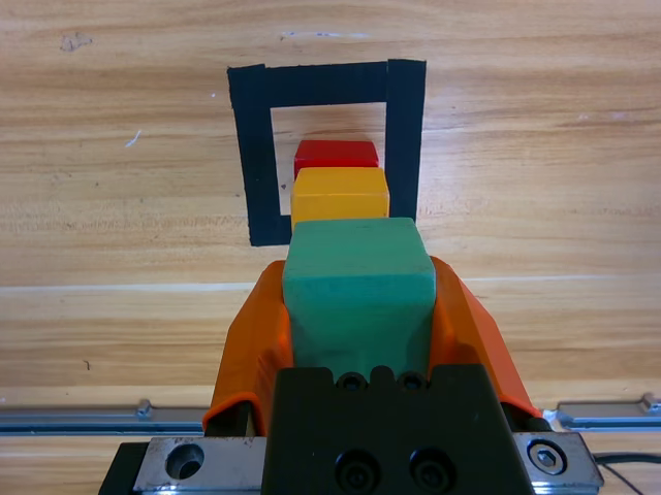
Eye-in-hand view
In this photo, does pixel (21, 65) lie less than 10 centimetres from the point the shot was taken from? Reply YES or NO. NO
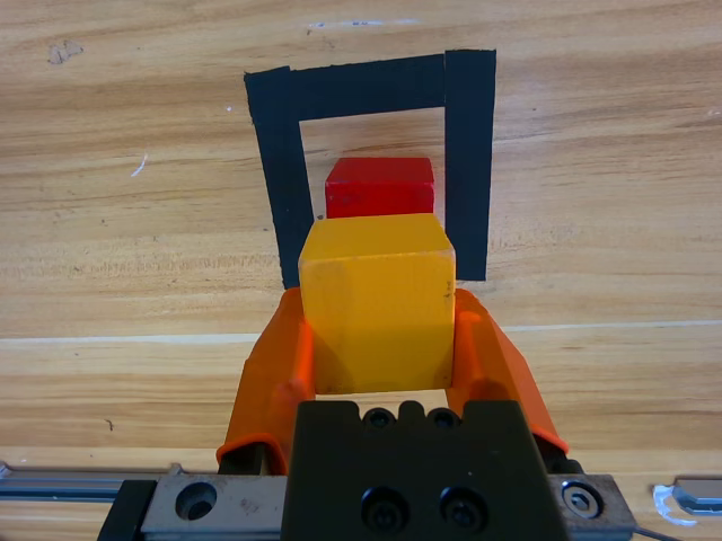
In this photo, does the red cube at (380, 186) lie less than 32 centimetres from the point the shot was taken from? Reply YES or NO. YES
